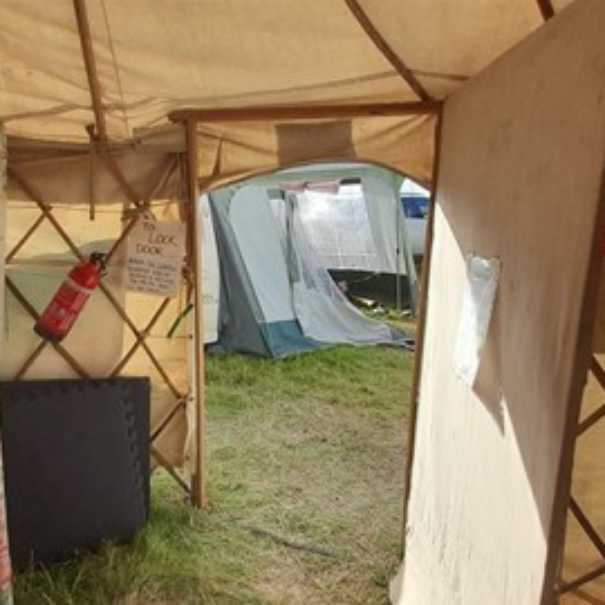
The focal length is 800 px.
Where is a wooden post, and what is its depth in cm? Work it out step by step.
Location: (198, 308)
Edge pixels: (193, 119), (202, 505)
Span in pixels = √((202 − 193)² + (505 − 119)²) = 386 px
True span ≈ 157.2 cm
Depth = focal length × true span ÷ span in pixels = 800 × 157.2 ÷ 386 = 325.8 cm
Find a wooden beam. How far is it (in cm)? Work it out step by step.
Location: (422, 328)
Edge pixels: (404, 547), (440, 117)
Span in pixels = √((440 − 404)² + (547 − 117)²) = 432 px
True span ≈ 147.9 cm
Depth = focal length × true span ÷ span in pixels = 800 × 147.9 ÷ 432 = 273.9 cm
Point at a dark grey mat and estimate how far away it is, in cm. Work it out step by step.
Location: (72, 464)
Edge pixels: (54, 559), (88, 382)
Span in pixels = √((88 − 54)² + (559 − 382)²) = 180 px
True span ≈ 63.7 cm
Depth = focal length × true span ÷ span in pixels = 800 × 63.7 ÷ 180 = 283.1 cm
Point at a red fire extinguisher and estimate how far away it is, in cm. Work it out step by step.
Location: (70, 299)
Edge pixels: (43, 337), (101, 254)
Span in pixels = √((101 − 43)² + (337 − 254)²) = 101 px
True span ≈ 35.9 cm
Depth = focal length × true span ÷ span in pixels = 800 × 35.9 ÷ 101 = 284.4 cm
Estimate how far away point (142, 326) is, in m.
3.147
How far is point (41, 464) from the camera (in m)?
2.729
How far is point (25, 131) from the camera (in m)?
2.931
